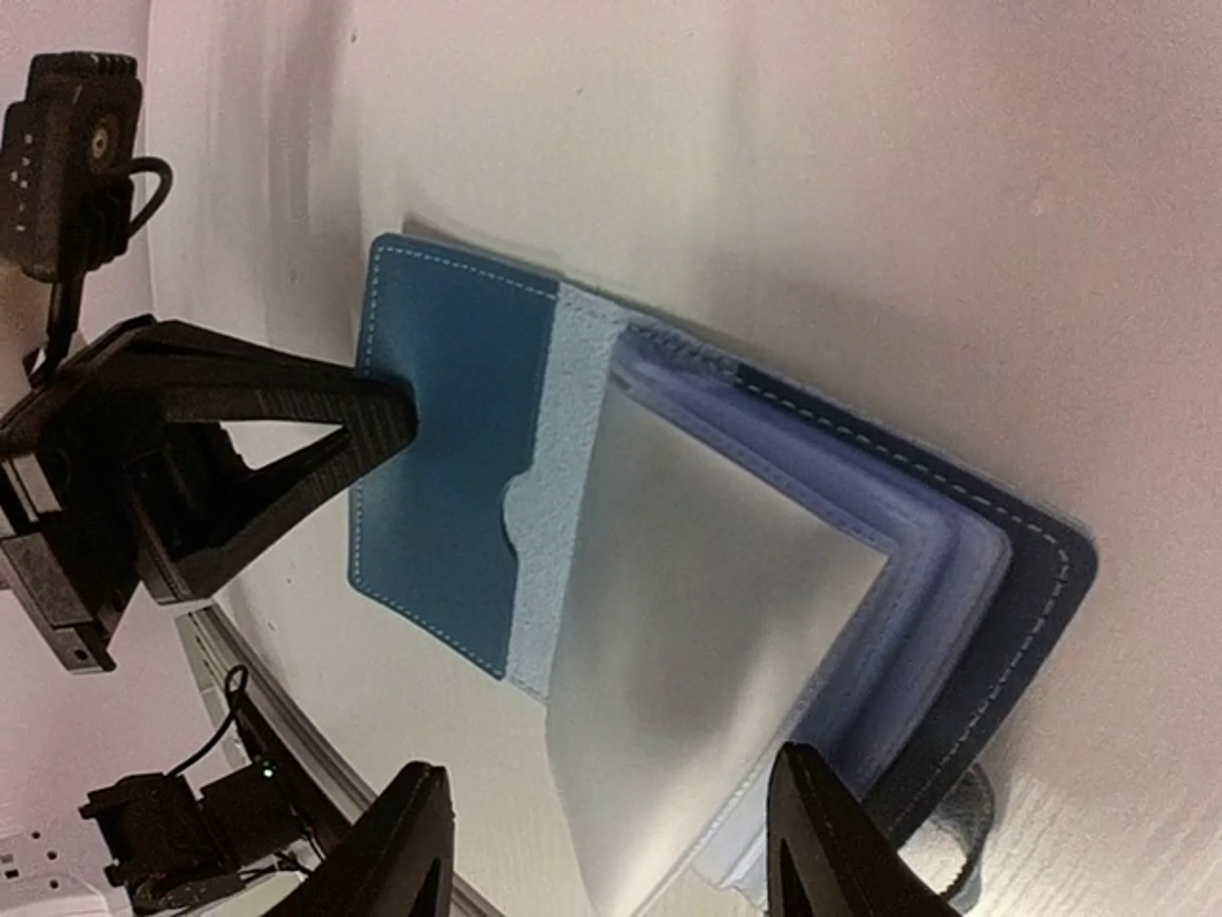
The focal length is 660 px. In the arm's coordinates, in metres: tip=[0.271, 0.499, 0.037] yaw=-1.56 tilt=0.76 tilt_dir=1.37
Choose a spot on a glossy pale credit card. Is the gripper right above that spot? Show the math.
Glossy pale credit card: pixel (707, 631)
Going straight down, the gripper lands at: (690, 715)
Gap right in the picture ≈ 0.001 m
Gap up in the picture ≈ 0.019 m
Picture right, in the arm's axes = (cos(yaw), sin(yaw)) = (cos(-1.56), sin(-1.56)) = (0.011, -1.000)
Picture up, in the arm's axes = (-sin(yaw), cos(yaw)) = (1.000, 0.011)
Move = gap right × picture right + gap up × picture up = 0.001 × (0.011, -1.000) + 0.019 × (1.000, 0.011) = (0.019, -0.001) m
Goal = tip + move = (0.271, 0.499) + (0.019, -0.001) = (0.290, 0.498) m
Length of the move = √(0.019² + (-0.001)²) = 0.019 m
Lined up (within 0.02 m)? 0.019 < 0.02, so yes
